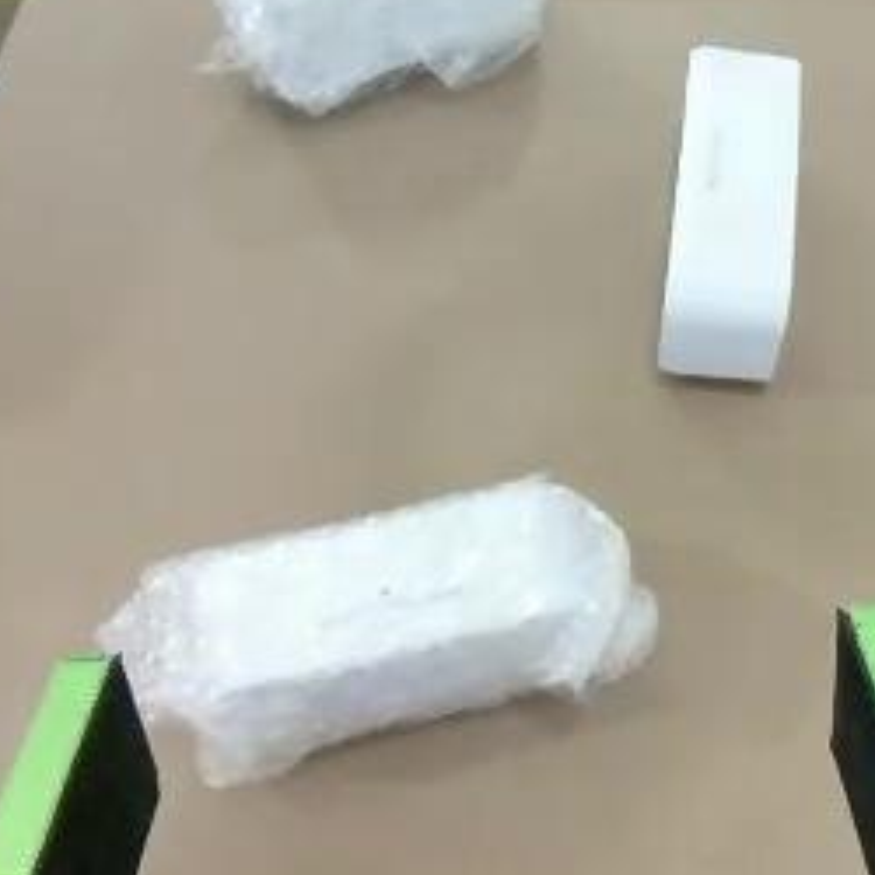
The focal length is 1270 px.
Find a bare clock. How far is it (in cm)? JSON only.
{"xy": [733, 204], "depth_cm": 48.3}
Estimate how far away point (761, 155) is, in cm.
49.5
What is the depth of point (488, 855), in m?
0.431
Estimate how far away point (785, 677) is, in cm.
45.7
